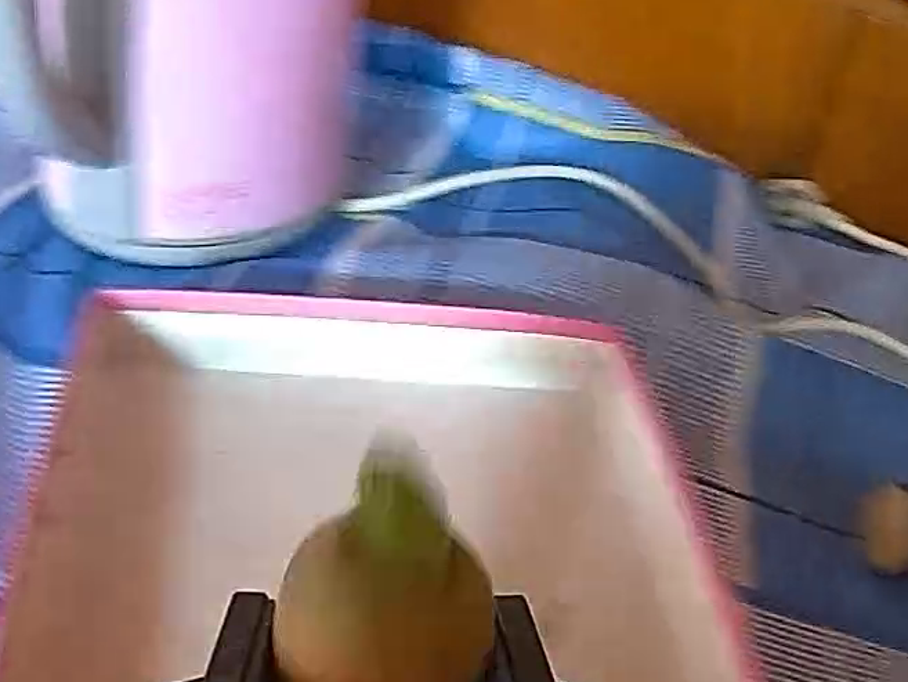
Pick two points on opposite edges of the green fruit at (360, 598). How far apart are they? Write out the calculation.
True size ~ 2.8 cm
Endpoints: (283, 574), (491, 640)
Size in pixels = sqrt((491 - 283)**2 + (640 - 574)**2) = 218 px
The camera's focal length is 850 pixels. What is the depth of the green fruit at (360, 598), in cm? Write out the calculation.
Distance = focal length * true size / size in pixels = 850 * 2.8 / 218 = 10.9 cm
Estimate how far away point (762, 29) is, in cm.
42.1
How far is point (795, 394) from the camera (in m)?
0.323
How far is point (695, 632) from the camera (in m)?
0.220
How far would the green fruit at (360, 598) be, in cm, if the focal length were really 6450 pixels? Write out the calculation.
Distance = focal length * true size / size in pixels = 6450 * 2.8 / 218 = 82.8 cm
